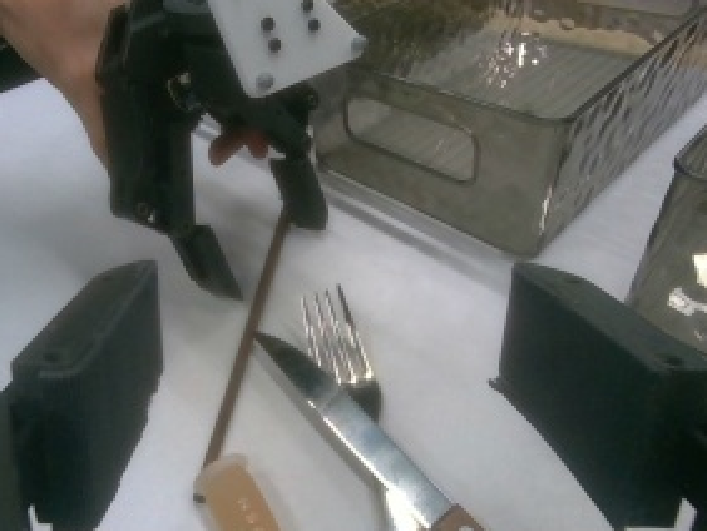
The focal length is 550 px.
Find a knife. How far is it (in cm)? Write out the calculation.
Pixel: (344, 424)
Edge pixels: (359, 467), (387, 439)
Apparent size = sqrt((387 - 359)^2 + (467 - 439)^2) = 40 px
Real size: about 1.5 cm
Distance from the camera = focal length * real size / apparent size = 550 * 1.5 / 40 = 20.6 cm
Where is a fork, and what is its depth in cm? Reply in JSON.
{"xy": [332, 344], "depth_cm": 24.3}
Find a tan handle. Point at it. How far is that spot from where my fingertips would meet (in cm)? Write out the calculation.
Where the fingertips would meet: pixel (325, 290), depth: about 11.2 cm
Tan handle: pixel (249, 527), depth: about 17.6 cm
Forward = object depth - fingertip depth = 17.6 - 11.2 = 6.4 cm
Right of the fingertips: about -2.0 cm
Down from the fingertips: about 8.1 cm
Distance = sqrt(forward^2 + right^2 + down^2) = sqrt(6.4^2 + (-2.0)^2 + 8.1^2) = 10.5 cm
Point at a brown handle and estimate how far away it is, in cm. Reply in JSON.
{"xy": [457, 529], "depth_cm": 17.2}
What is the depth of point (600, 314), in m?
0.081
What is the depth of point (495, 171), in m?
0.247
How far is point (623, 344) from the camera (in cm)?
7.3
